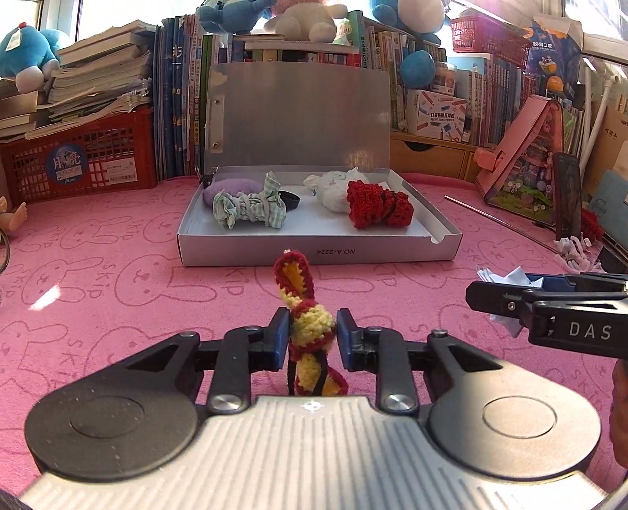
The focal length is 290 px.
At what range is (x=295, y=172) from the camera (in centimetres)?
45.6

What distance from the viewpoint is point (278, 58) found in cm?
43.4

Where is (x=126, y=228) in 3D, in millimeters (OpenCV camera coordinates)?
(-240, -23, 321)

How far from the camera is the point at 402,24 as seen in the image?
1.511ft

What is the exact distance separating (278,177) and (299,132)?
85mm

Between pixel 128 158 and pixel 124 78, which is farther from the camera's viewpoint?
pixel 128 158

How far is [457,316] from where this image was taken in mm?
236

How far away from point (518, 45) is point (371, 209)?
653 mm

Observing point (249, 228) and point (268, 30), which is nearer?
point (249, 228)

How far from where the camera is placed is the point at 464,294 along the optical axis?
264 mm

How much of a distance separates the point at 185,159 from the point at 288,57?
0.256 m

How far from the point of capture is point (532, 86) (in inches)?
20.05

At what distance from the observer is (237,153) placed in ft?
1.467

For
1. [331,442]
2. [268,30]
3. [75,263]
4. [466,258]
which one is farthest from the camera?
[268,30]

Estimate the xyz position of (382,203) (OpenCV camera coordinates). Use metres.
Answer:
(0.081, -0.051, 0.339)

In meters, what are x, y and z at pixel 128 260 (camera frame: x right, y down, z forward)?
(-0.193, 0.015, 0.264)

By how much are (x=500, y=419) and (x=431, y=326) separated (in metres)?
0.188

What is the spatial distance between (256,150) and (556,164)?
0.527 m

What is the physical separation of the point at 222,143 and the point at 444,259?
36.9 centimetres

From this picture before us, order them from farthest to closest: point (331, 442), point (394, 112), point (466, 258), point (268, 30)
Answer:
1. point (394, 112)
2. point (268, 30)
3. point (466, 258)
4. point (331, 442)

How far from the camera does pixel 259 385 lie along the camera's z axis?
0.170m

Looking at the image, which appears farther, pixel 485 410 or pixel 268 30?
pixel 268 30

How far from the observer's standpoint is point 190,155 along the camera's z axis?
457 millimetres
